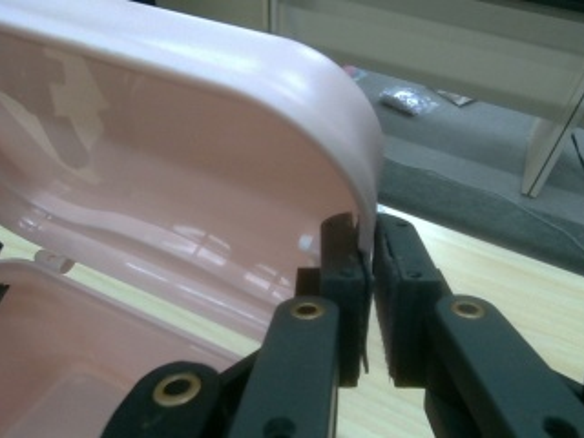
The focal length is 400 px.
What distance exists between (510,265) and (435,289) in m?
0.405

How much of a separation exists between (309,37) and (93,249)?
1.527 m

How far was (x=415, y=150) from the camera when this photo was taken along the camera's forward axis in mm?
1616

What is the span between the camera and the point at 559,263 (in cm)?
119.3

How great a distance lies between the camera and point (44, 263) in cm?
23.9

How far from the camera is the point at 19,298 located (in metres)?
0.253

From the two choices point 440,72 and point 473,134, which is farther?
point 473,134

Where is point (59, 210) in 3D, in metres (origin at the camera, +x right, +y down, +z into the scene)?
(-0.122, -0.004, 0.219)

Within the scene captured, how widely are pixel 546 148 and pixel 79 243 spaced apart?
1500 millimetres

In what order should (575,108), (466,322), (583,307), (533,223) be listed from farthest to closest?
(533,223) > (575,108) > (583,307) > (466,322)

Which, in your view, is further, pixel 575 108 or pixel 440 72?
pixel 440 72

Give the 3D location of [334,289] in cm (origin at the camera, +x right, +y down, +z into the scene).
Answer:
(0.9, 1.4, 7.8)

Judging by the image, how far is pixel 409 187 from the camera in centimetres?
144.2

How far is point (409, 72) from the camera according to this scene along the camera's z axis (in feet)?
4.604

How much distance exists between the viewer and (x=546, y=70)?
1.158m

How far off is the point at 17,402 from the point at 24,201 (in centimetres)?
15.6

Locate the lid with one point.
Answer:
[166,137]

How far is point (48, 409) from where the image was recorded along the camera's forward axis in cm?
29.9
